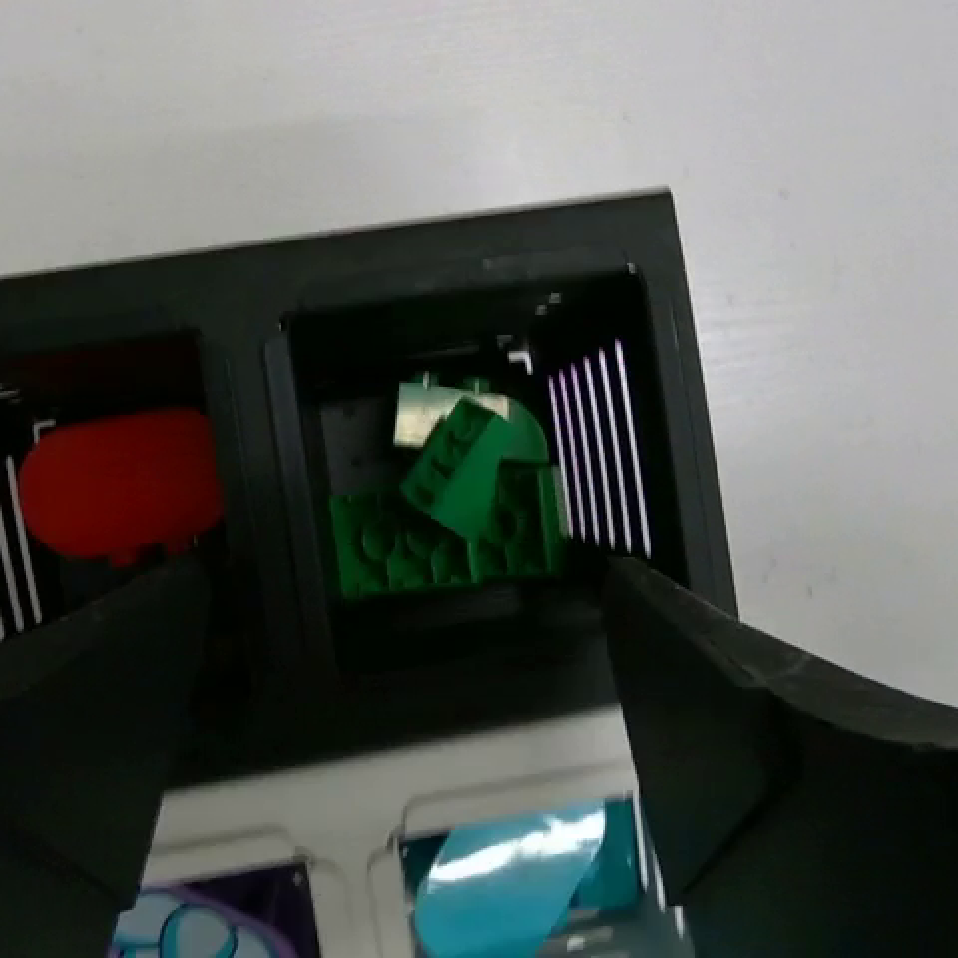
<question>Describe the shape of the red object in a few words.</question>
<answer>Rounded, elongated block</answer>
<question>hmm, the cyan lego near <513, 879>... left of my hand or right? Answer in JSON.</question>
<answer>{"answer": "right"}</answer>
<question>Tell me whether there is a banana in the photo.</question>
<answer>No, there is no banana in the photo.</answer>
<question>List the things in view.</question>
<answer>Black bin, white bin, green bricks, red rounded piece, teal pieces, purple piece, dark gripper fingers, white surface</answer>
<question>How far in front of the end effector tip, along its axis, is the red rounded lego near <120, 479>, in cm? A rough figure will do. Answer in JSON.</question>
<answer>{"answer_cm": 6}</answer>
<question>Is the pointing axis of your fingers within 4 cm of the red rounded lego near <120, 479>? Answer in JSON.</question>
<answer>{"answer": false}</answer>
